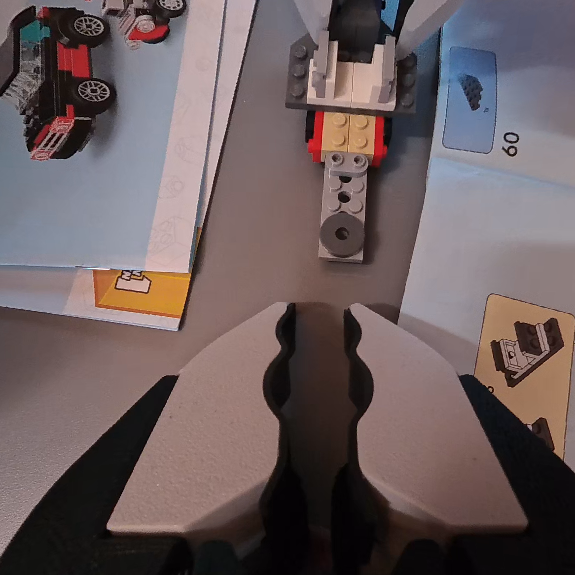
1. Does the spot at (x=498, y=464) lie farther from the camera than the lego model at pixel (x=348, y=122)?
no
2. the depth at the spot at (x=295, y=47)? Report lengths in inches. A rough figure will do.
~6 in
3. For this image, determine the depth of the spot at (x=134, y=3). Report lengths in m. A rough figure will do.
~0.20 m
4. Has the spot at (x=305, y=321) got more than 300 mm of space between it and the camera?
no
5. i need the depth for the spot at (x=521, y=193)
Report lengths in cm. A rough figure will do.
~16 cm
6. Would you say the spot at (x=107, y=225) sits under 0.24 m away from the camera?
yes
